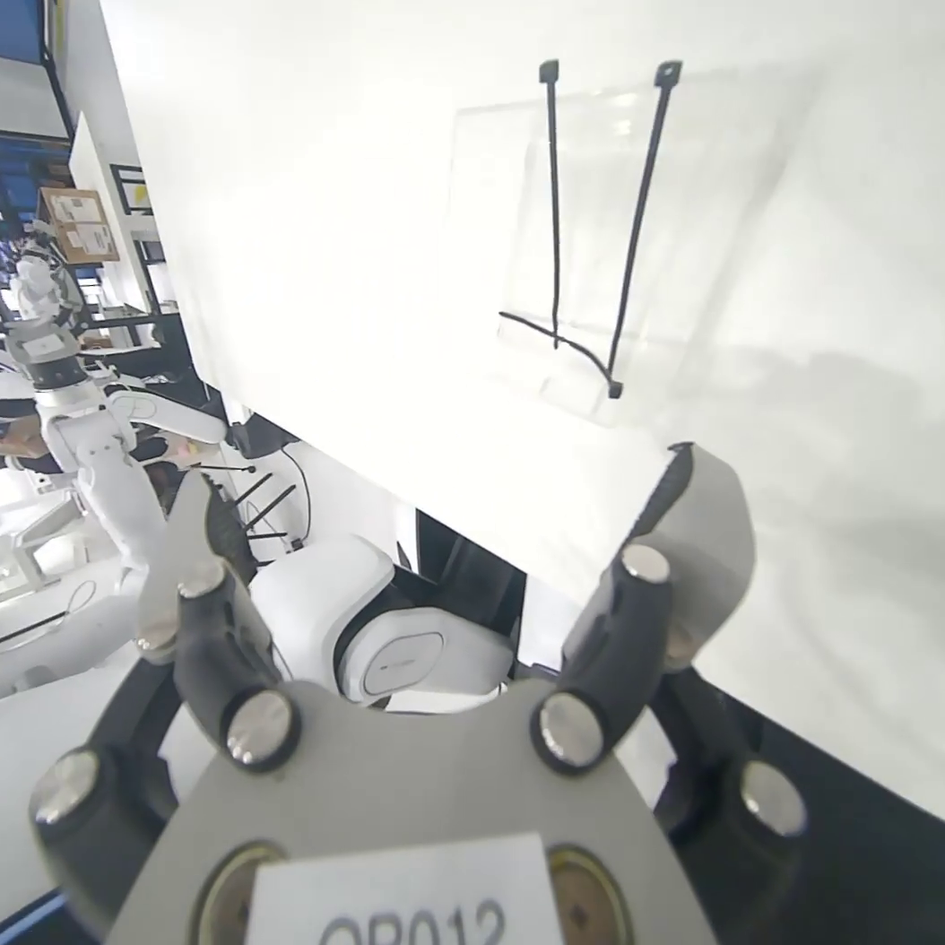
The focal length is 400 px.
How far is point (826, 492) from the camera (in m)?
0.129
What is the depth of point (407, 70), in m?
0.209
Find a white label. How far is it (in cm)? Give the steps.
Location: (484, 892)
Endpoints: (254, 890), (550, 890)
Size in the image = 550 − 254 = 296 px
Actual size ≈ 3.2 cm
Distance from the camera = focal length × actual size / size in the image = 400 × 3.2 / 296 = 4.3 cm
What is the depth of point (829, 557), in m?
0.133
